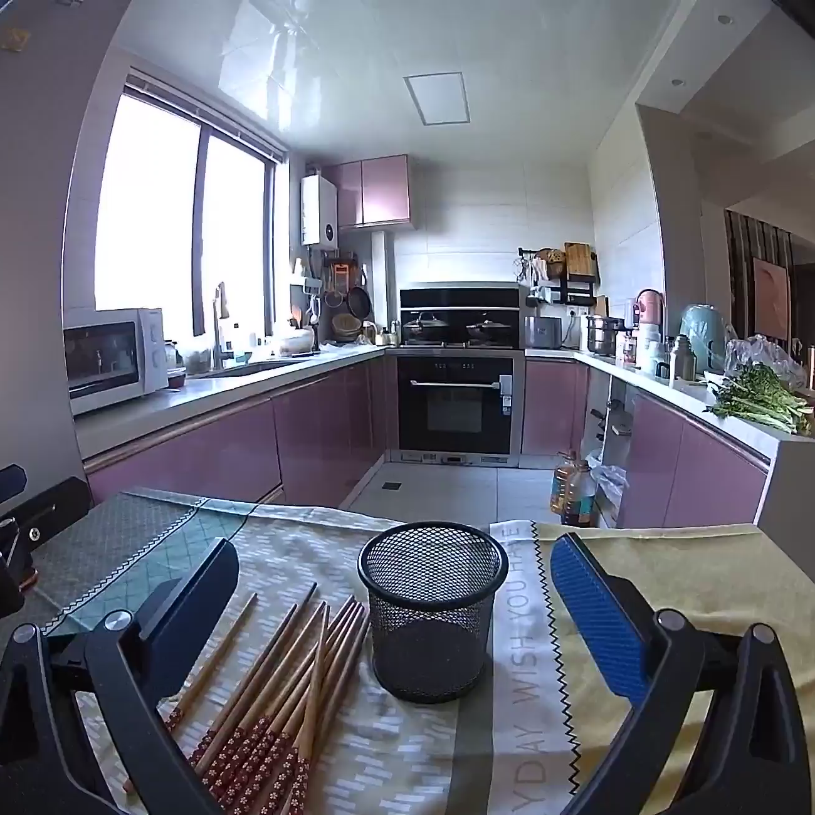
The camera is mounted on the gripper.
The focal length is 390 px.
the oven at pixel (460, 400) real width ... 80.6 centimetres
dist the oven at pixel (460, 400) to the white microwave at pixel (115, 355) ... 201.3 centimetres
